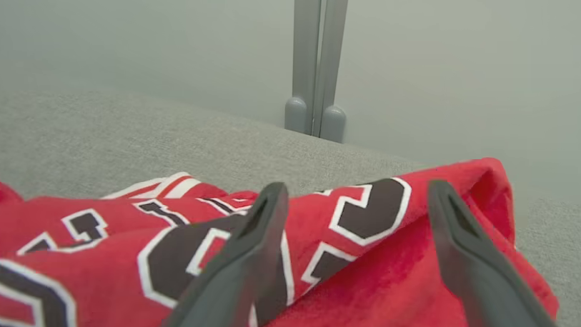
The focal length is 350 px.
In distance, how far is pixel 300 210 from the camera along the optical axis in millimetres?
140

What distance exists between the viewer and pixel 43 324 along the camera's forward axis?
0.11 m

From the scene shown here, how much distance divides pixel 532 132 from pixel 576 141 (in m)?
0.07

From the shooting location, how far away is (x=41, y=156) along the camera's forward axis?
272 mm

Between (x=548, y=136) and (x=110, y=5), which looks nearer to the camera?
(x=548, y=136)

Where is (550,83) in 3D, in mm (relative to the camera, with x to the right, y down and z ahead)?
(360, -113, 441)

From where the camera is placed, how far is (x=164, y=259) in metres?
0.12

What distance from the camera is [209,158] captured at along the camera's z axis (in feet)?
0.92

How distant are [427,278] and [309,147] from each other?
181 mm

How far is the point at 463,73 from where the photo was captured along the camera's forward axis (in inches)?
18.95

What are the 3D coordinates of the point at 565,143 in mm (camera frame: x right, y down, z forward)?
(418, -30, 480)

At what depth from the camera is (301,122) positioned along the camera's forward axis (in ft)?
2.08

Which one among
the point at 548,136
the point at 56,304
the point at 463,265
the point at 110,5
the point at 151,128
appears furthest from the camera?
the point at 110,5

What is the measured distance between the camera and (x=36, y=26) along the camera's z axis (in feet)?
2.40

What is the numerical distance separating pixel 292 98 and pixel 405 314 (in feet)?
1.67

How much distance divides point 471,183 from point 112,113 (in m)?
0.29

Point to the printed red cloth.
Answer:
(30,250)

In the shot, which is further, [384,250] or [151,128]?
[151,128]
